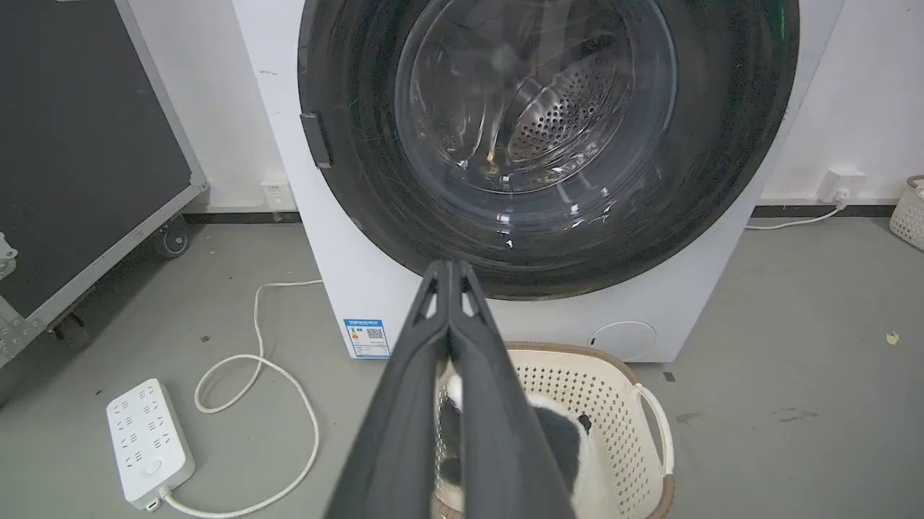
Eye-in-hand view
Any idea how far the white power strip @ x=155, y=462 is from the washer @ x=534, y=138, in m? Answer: Roughly 0.757 metres.
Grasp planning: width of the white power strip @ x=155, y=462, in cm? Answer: About 10.8 centimetres.
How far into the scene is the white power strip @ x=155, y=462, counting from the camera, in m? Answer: I'd estimate 0.539 metres.
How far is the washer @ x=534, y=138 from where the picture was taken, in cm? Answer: Somewhere near 44.5 centimetres.
